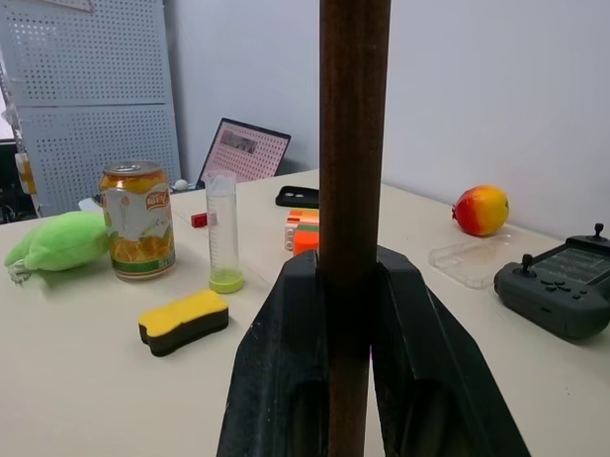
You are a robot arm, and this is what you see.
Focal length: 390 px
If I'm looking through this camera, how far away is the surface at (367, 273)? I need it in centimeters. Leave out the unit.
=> 8.2
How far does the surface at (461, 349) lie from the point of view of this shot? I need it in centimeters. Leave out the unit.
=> 6.4
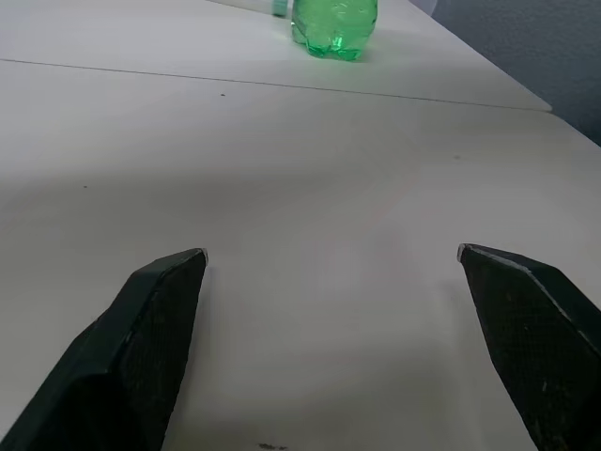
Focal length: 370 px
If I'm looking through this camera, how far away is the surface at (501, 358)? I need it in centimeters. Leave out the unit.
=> 8.0
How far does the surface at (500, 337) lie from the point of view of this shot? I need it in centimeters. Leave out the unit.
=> 8.1
